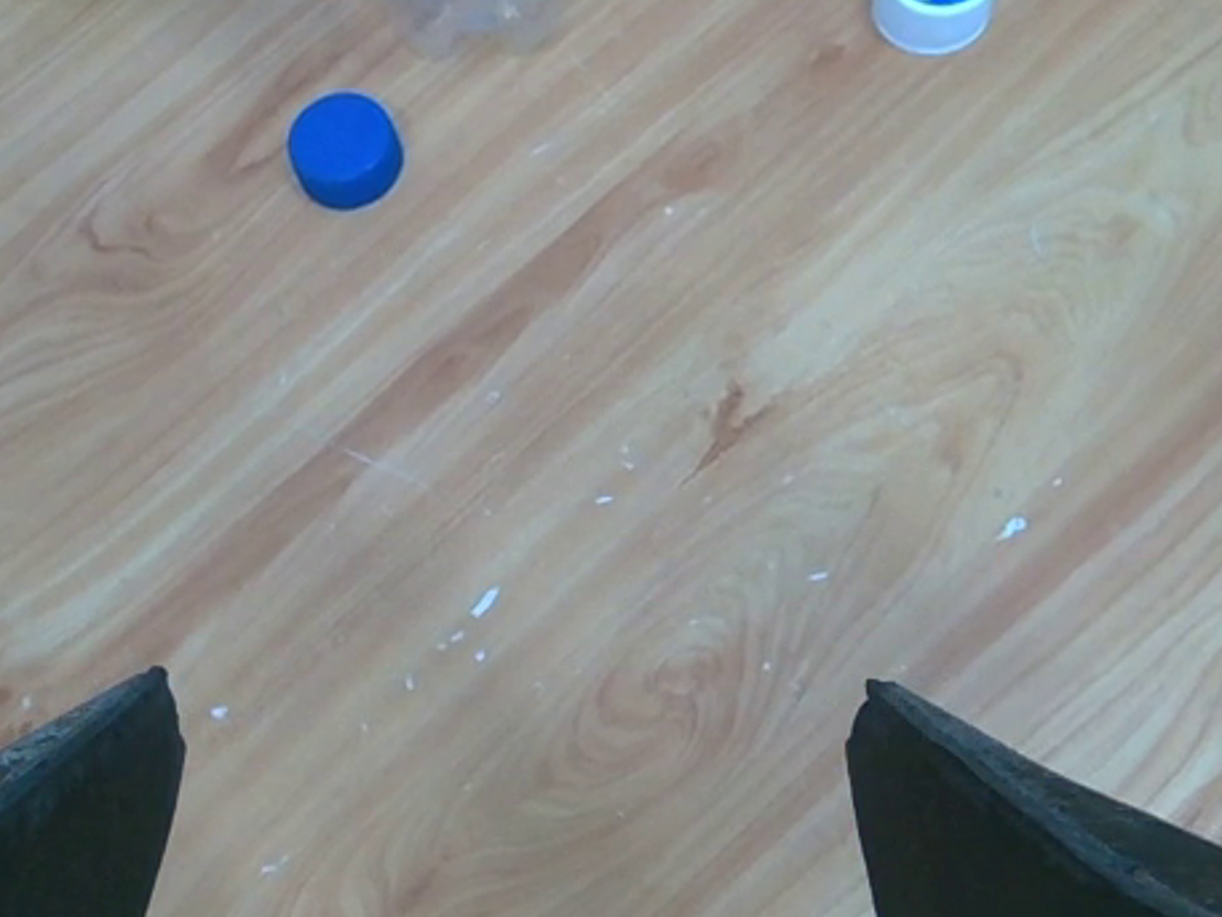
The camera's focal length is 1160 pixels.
Width of the blue cap located at (343, 145) please. I need it in centimetres.
Answer:
2.9 cm
What's the depth to the blue cap located at (343, 145) (centimetres)?
Answer:
30.9 cm
